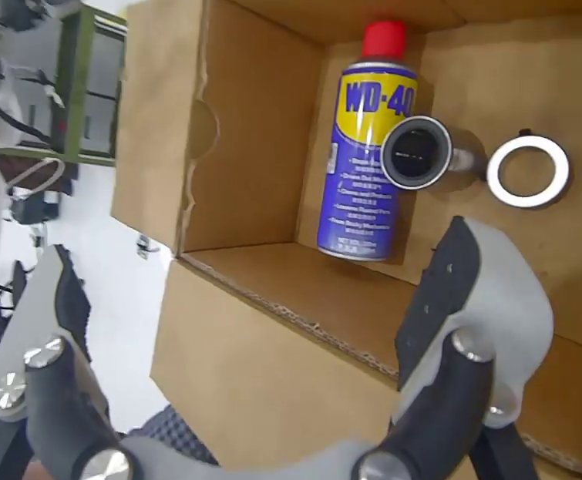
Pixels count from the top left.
(1) From this vantage point, how far off is pixel (x=75, y=128)?
A) 498.7 cm
B) 159.9 cm
C) 90.5 cm
D) 282.4 cm
Solution: B
(2) Of pixel (x=513, y=357) and the can at (x=367, y=156), which lies nearer to the camera?
A) pixel (x=513, y=357)
B) the can at (x=367, y=156)
Solution: A
(3) What's the distance to pixel (x=272, y=219) from the camera position?
A) 85.0 cm
B) 18.4 cm
C) 182.6 cm
D) 39.6 cm
Solution: D
(4) Camera distance of pixel (x=436, y=135)?
A) 44.2 cm
B) 25.0 cm
Solution: B
